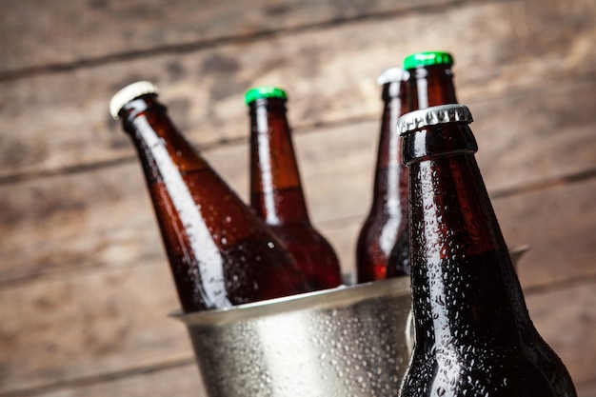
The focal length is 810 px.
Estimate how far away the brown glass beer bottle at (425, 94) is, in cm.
62.8
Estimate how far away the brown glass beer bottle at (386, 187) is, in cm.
73.0
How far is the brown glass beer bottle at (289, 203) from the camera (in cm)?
76.3
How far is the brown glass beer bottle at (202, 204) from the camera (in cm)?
67.0
